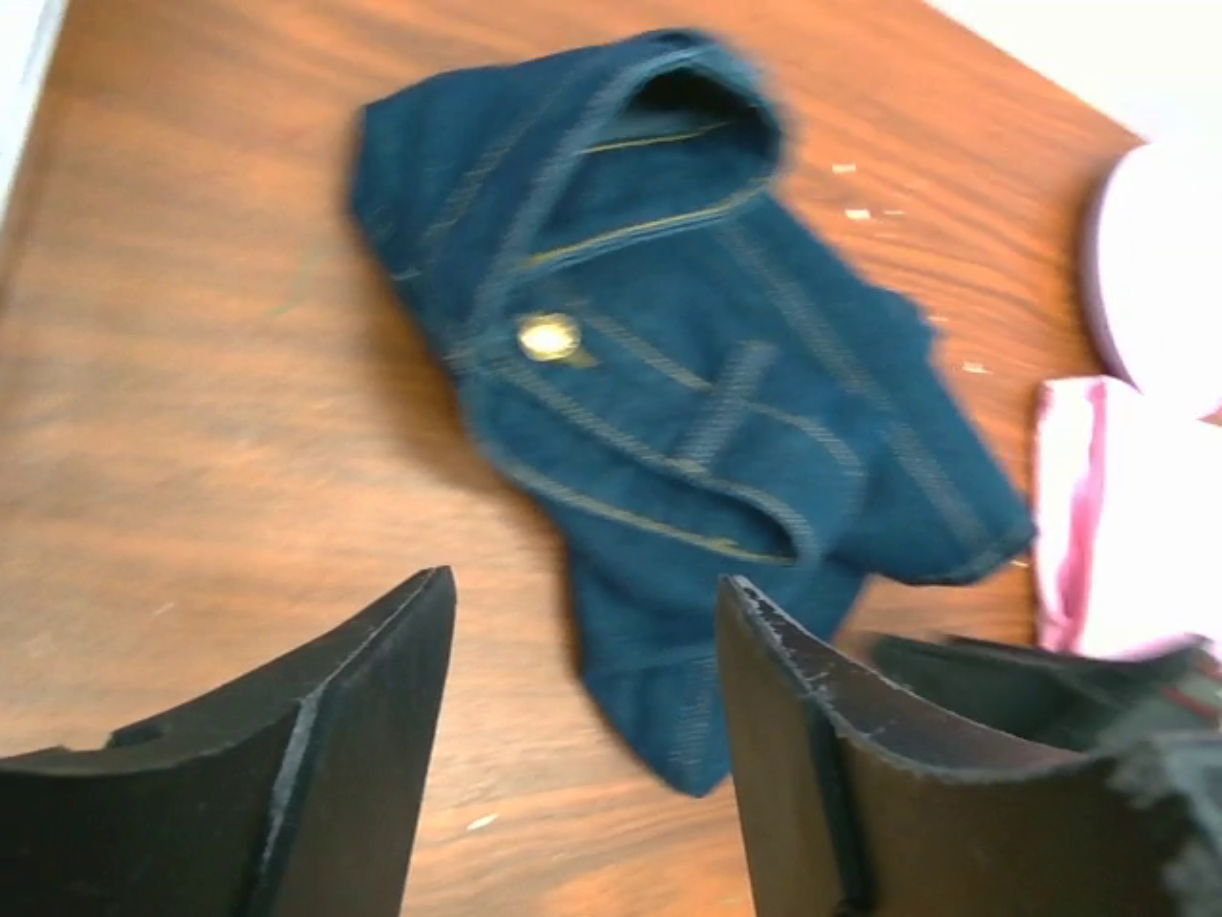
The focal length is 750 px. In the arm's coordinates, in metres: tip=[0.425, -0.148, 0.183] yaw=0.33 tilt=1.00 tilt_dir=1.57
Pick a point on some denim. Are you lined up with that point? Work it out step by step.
Denim: pixel (749, 419)
Where the gripper would land, going straight down: (401, 554)
Offset right in the image ≈ 0.110 m
Offset up in the image ≈ 0.053 m
Image right, in the arm's axes = (cos(yaw), sin(yaw)) = (cos(0.33), sin(0.33)) = (0.946, 0.324)
Image up, in the arm's axes = (-sin(yaw), cos(yaw)) = (-0.324, 0.946)
Move = offset right * image right + offset up * image up = 0.110 * (0.946, 0.324) + 0.053 * (-0.324, 0.946) = (0.087, 0.086) m
Target = tip + move = (0.425, -0.148) + (0.087, 0.086) = (0.512, -0.062) m
Length of the move = sqrt(0.087^2 + 0.086^2) = 0.122 m
Lined up (within 0.02 m)? 0.122 >= 0.02, so no
